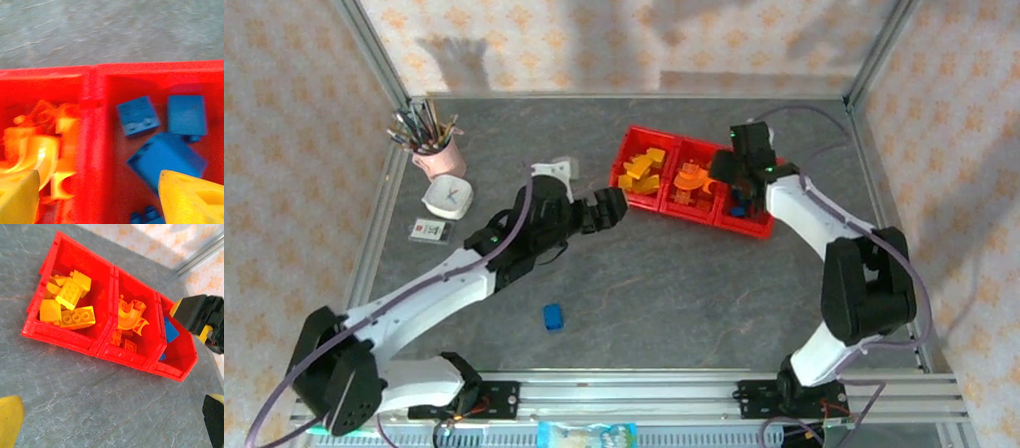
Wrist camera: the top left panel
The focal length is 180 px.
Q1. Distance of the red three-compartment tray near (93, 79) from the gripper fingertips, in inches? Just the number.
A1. 3.2

